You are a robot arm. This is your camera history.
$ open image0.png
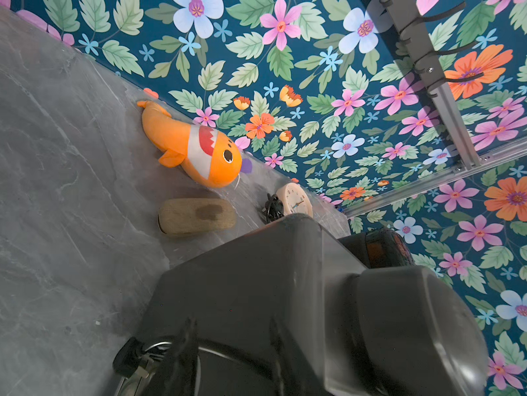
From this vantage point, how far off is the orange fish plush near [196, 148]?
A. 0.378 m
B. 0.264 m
A
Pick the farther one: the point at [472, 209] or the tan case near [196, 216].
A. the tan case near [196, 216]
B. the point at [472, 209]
B
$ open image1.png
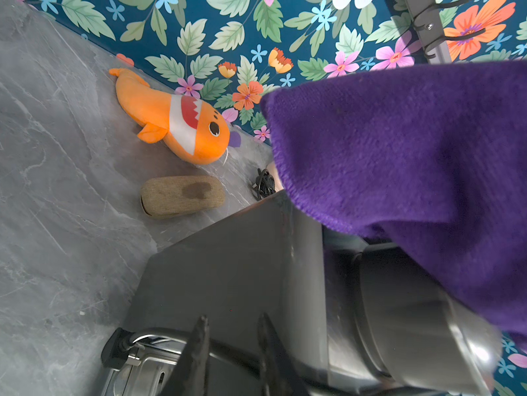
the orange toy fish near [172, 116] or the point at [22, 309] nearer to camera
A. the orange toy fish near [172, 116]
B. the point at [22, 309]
B
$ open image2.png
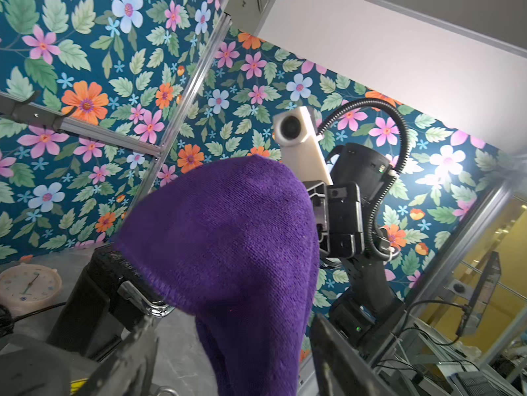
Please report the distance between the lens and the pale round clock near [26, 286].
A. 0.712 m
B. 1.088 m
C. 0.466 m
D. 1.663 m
C
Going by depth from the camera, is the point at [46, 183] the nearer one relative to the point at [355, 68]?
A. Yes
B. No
A
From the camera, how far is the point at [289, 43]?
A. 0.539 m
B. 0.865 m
B
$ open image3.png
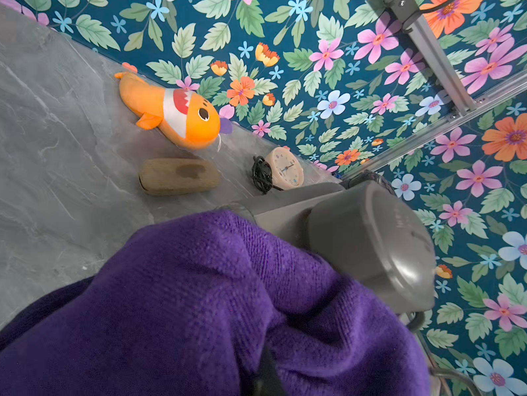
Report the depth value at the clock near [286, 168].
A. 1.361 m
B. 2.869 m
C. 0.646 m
C
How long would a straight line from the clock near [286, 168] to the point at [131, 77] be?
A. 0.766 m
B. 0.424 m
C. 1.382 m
B
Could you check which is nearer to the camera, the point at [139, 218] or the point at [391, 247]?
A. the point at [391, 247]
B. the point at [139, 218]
A
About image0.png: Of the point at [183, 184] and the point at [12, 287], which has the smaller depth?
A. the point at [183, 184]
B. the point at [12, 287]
B
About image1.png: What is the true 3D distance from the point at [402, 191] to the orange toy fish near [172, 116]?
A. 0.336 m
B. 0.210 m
A
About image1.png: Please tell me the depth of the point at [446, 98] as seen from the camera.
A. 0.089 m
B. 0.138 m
A
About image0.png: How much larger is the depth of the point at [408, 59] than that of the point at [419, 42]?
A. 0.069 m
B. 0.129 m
A
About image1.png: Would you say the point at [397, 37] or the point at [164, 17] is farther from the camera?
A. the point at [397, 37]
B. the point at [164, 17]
A
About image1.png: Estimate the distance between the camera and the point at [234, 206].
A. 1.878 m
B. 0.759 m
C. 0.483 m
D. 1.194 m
C
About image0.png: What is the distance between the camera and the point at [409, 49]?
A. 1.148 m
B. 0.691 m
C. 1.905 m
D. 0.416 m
D
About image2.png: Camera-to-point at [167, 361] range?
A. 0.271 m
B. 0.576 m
B
